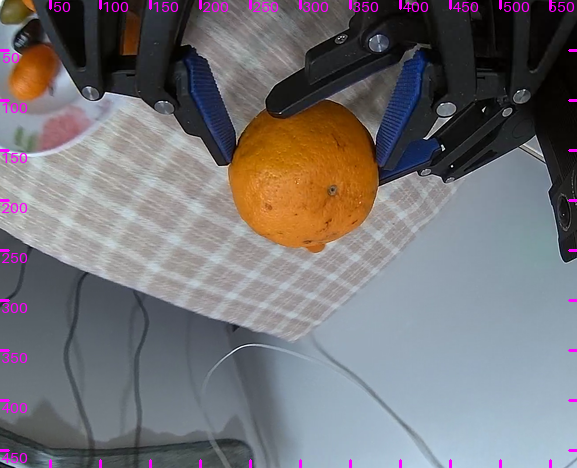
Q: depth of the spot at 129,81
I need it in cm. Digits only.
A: 6.5
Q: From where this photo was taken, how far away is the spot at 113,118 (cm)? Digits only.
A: 15.6
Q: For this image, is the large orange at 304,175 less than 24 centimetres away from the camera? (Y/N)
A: Y.
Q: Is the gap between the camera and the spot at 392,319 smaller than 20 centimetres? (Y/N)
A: N.
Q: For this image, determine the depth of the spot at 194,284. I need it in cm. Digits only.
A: 27.4
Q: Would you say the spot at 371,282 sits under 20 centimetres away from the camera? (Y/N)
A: N.
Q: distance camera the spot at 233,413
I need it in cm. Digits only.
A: 39.9
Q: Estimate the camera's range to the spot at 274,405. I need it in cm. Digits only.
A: 41.0
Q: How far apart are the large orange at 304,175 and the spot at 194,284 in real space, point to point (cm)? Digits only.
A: 21.5
